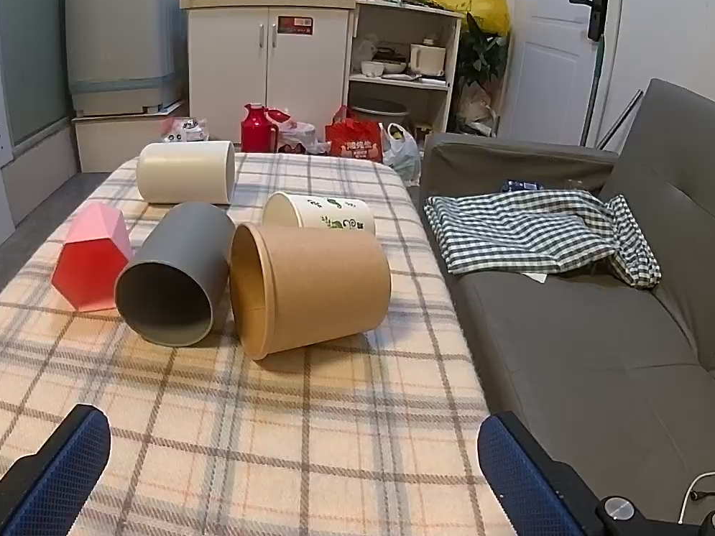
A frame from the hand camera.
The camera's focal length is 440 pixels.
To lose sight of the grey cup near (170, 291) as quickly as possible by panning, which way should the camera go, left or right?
Right
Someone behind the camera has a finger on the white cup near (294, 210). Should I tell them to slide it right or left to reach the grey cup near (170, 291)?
Left
